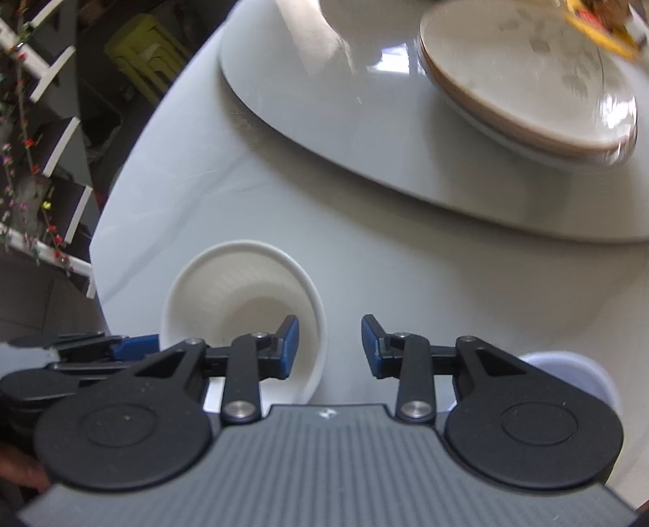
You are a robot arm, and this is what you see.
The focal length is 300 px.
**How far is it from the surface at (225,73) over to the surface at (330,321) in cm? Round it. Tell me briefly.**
30 centimeters

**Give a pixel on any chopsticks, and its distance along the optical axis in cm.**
I can't find the chopsticks in this picture.

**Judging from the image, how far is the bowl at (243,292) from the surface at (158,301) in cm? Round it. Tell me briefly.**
Roughly 10 centimeters.

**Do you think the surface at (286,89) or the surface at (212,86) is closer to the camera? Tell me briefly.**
The surface at (286,89), I think.

